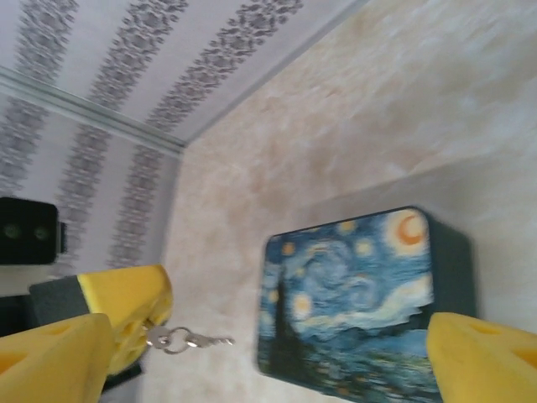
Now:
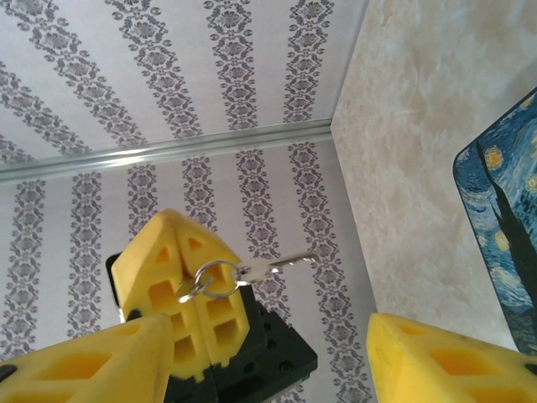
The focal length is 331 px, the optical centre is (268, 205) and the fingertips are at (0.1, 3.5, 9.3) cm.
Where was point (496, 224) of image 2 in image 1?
[275, 286]
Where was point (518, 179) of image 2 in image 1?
[295, 266]
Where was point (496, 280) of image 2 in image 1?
[261, 318]
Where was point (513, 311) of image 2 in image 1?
[262, 338]
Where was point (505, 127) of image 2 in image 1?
[301, 235]
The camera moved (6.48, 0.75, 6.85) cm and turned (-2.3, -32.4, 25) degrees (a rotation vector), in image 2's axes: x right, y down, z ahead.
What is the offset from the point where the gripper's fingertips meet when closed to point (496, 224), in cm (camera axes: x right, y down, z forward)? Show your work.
Match in image 1: (275, 286)
Lens distortion: small, but the shift is too small to rely on once the turn is undone
Depth ≈ 18.8 cm
Right of the camera ≈ 13.1 cm
Down from the camera ≈ 1.1 cm
From the fingertips = (right, down, depth) - fingertips = (13.1, 1.1, 18.8) - (0.1, 3.5, 9.3) = (13.0, -2.4, 9.5) cm
Between the fingers? no
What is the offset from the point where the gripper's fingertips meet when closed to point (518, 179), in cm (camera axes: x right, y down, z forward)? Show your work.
Match in image 1: (295, 266)
Lens distortion: small, but the shift is too small to rely on once the turn is undone
Depth ≈ 16.7 cm
Right of the camera ≈ 12.8 cm
Down from the camera ≈ -1.3 cm
From the fingertips = (right, down, depth) - fingertips = (12.8, -1.3, 16.7) - (0.1, 3.5, 9.3) = (12.7, -4.8, 7.4) cm
Between the fingers? no
